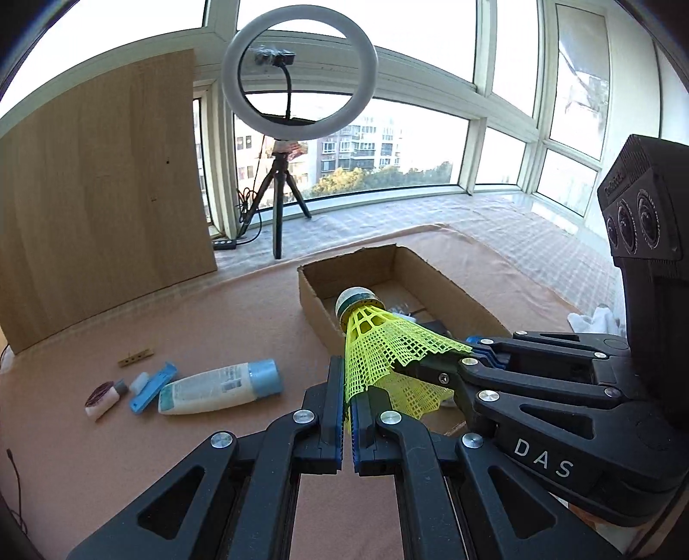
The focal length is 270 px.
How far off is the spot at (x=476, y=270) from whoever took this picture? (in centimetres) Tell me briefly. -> The estimated depth of the spot at (x=476, y=270) from the camera is 47.5 cm.
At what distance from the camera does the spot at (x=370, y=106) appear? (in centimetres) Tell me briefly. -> Seen from the camera, the spot at (x=370, y=106) lies at a depth of 58.1 cm.
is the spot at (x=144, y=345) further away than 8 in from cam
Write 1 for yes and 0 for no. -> 1
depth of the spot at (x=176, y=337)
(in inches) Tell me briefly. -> From the lens, the spot at (x=176, y=337) is about 12.0 in away.
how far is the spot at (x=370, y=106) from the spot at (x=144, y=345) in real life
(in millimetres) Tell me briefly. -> Taking depth into account, the spot at (x=144, y=345) and the spot at (x=370, y=106) are 734 mm apart.
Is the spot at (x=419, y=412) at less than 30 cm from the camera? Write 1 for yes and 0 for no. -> 1
